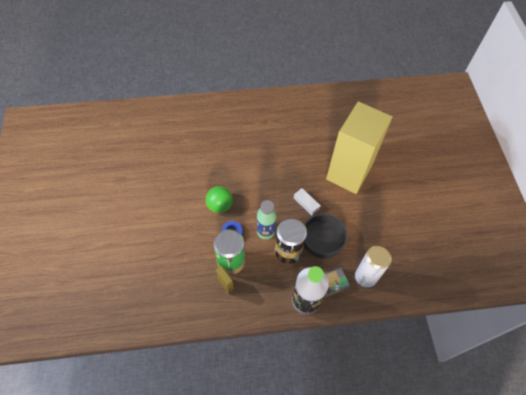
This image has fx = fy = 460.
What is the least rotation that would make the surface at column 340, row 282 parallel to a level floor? 0°
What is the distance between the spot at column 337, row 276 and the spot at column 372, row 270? 112 mm
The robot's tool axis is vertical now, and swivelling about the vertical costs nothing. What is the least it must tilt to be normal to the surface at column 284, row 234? 1°
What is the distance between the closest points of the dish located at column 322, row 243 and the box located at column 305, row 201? 16 mm
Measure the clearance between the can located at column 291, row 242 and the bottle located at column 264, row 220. 22 mm
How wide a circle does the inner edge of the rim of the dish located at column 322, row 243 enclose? 101 mm
